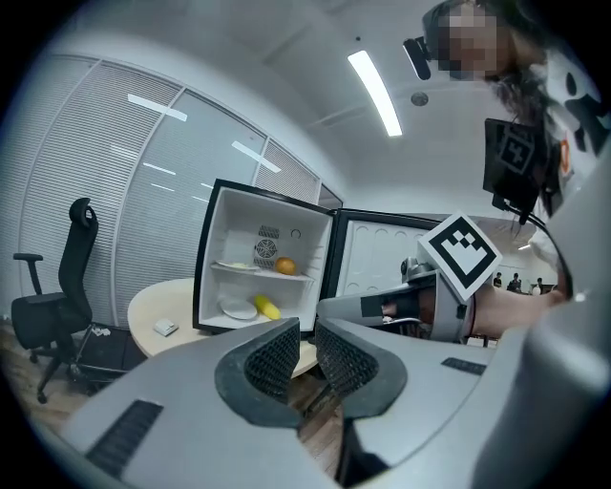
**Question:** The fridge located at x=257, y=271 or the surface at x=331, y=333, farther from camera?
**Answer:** My answer is the fridge located at x=257, y=271.

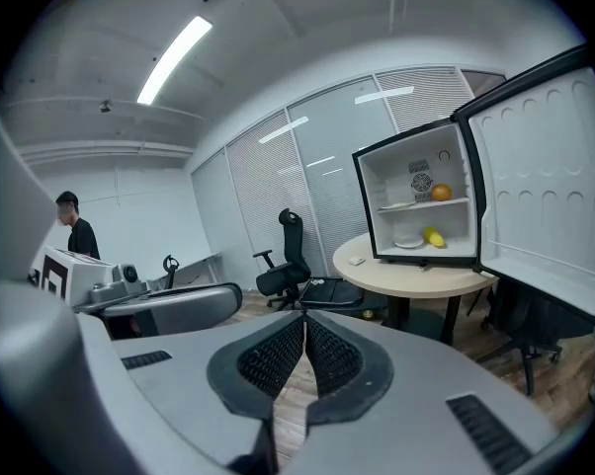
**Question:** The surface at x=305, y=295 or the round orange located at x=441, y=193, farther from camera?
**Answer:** My answer is the surface at x=305, y=295.

